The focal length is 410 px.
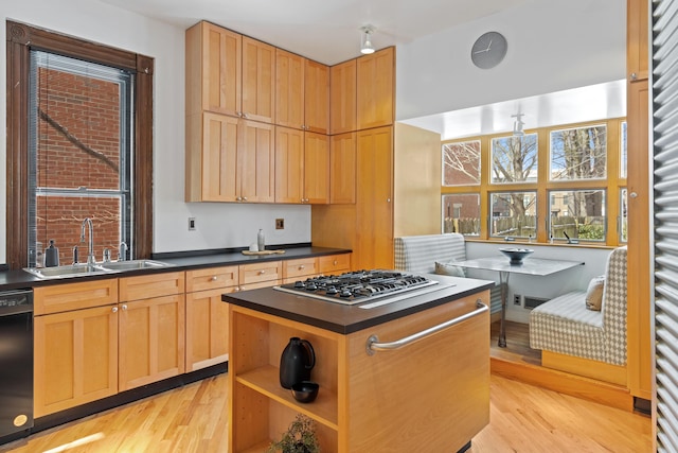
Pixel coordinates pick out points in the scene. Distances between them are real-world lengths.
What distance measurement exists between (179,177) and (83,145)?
73 cm

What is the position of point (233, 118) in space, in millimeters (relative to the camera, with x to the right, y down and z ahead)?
(-918, -941, 3605)

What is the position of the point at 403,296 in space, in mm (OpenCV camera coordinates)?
(286, 313, 1852)

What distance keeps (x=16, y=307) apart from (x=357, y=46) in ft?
11.0

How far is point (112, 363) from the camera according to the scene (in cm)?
266

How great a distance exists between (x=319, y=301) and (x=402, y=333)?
0.37m

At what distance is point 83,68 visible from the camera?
3096 millimetres

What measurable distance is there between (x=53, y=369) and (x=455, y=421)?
227 cm

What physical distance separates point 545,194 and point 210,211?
3.33m

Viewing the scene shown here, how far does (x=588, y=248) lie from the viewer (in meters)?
3.88

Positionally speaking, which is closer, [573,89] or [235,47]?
[573,89]

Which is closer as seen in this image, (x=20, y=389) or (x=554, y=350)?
(x=20, y=389)

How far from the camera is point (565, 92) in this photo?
303cm

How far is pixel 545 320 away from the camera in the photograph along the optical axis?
3.03 m

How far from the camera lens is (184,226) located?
3.60m

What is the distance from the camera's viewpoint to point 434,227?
460 centimetres

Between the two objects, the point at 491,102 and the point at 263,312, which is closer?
the point at 263,312

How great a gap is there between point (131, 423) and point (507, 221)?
3.89m

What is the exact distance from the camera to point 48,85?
9.64 ft

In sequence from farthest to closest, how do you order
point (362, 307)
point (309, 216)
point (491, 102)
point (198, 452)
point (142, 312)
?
point (309, 216) > point (491, 102) > point (142, 312) > point (198, 452) > point (362, 307)

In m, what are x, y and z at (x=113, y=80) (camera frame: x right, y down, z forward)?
(-1.77, -1.15, 3.25)

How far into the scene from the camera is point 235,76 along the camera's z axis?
11.8 ft

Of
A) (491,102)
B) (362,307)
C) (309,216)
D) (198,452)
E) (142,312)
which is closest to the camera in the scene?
(362,307)
